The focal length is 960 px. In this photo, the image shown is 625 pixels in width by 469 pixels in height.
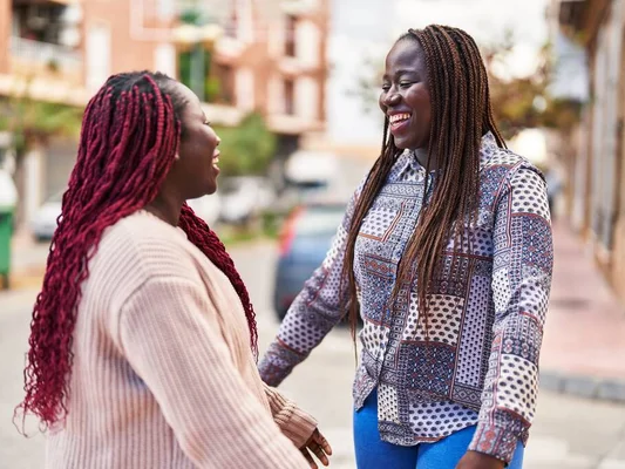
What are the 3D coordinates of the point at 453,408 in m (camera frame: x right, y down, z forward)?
(0.32, 0.40, 2.19)

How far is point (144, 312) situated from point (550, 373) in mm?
6559

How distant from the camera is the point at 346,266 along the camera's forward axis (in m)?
2.54

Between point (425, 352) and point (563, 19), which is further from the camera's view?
point (563, 19)

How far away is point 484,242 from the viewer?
2186mm

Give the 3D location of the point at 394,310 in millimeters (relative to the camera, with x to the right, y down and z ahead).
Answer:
(193, 178, 2266)

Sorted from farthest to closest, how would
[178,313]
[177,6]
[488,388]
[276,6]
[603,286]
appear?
1. [177,6]
2. [276,6]
3. [603,286]
4. [488,388]
5. [178,313]

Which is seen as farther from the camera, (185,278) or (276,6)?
(276,6)

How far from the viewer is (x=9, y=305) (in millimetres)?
12296

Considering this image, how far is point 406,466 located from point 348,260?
0.55m

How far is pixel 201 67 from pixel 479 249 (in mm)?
40743

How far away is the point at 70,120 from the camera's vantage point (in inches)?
687

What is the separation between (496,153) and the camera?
228 centimetres

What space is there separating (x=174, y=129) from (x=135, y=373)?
445mm

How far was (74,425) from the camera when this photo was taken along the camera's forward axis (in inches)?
68.3

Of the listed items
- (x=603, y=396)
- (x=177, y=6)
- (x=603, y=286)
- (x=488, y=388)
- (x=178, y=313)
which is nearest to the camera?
(x=178, y=313)

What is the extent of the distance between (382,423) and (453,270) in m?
0.41

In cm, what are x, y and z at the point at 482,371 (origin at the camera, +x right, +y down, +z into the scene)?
(38, 31, 216)

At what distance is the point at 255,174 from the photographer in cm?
3251

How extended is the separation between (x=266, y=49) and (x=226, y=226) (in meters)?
23.2

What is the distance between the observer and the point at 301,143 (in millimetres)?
52872

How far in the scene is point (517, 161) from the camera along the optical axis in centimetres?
222

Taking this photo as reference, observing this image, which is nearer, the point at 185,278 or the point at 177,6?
the point at 185,278
